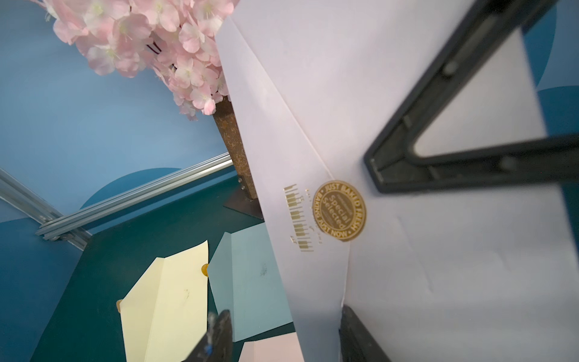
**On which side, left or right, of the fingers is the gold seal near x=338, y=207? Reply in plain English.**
Relative to my fingers, the gold seal near x=338, y=207 is on my right.

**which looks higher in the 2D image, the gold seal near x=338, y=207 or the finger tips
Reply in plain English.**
In the 2D image, the gold seal near x=338, y=207 appears higher than the finger tips.

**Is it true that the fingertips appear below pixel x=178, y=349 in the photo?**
No.

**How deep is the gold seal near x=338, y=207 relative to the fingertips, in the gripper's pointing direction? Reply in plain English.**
Ignoring sideways offset, the gold seal near x=338, y=207 is ahead of the fingertips along the gripper's axis by 1.1 centimetres.

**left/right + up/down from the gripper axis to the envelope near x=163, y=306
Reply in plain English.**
In the tool frame, pointing the fingers straight at the envelope near x=163, y=306 calls for a shift of 23.5 centimetres left and 26.4 centimetres down.

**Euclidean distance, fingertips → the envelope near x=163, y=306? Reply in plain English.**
The envelope near x=163, y=306 is located 40.6 centimetres from the end effector's fingertips.

